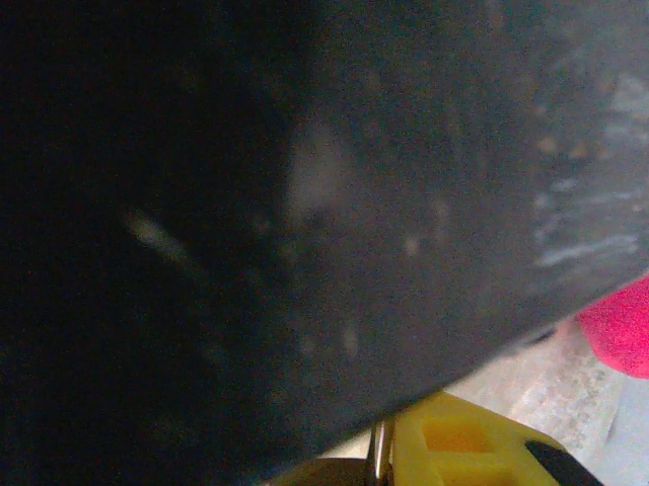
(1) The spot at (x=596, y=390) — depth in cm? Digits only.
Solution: 37.6
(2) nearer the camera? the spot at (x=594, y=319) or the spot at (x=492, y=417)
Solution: spot at (x=492, y=417)
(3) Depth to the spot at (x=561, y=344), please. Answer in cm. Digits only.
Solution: 28.5
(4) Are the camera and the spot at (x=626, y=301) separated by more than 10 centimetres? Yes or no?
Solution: yes
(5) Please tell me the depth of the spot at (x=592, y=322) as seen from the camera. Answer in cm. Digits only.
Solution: 27.1
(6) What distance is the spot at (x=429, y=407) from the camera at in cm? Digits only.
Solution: 7.4
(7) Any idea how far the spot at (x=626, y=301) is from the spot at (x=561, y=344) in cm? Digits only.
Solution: 5.3
